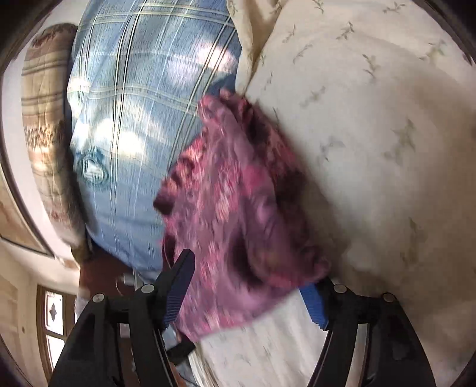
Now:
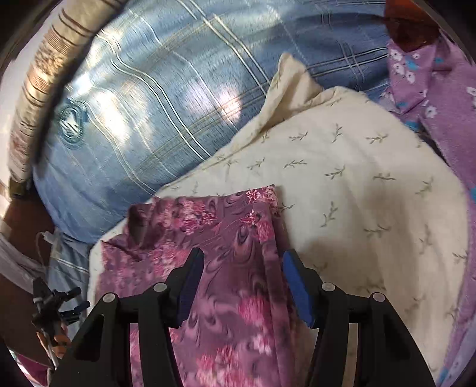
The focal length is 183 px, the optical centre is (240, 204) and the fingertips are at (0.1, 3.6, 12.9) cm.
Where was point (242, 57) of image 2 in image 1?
[191, 14]
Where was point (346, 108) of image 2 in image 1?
out of view
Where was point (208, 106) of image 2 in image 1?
[194, 70]
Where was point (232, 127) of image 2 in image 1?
[229, 74]
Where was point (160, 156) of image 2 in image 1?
[182, 143]
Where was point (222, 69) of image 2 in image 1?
[182, 35]
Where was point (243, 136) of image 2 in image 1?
[243, 72]
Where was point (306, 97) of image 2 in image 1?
[270, 1]
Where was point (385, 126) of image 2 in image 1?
out of view
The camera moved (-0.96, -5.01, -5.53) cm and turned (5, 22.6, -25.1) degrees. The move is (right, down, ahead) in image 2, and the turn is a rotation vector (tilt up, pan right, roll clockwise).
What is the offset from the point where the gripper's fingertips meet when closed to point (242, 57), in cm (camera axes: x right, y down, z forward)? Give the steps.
In image 1: (191, 14)
Lens distortion: too large to triangulate
Depth ≈ 20.1 cm
Right of the camera ≈ 0.2 cm
Down from the camera ≈ -21.2 cm
From the fingertips = (right, down, depth) - fingertips = (0.2, -21.2, 20.1) - (0.1, 3.6, 12.9) = (0.1, -24.8, 7.2) cm
Would closing now pinch that exact spot? no
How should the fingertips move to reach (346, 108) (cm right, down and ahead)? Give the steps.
In image 1: out of view, so can't triangulate
Depth ≈ 17.3 cm
Right of the camera ≈ 12.9 cm
Down from the camera ≈ -11.6 cm
From the fingertips = (right, down, depth) - fingertips = (12.9, -11.6, 17.3) - (0.1, 3.6, 12.9) = (12.8, -15.2, 4.4) cm
Would closing now pinch that exact spot? no
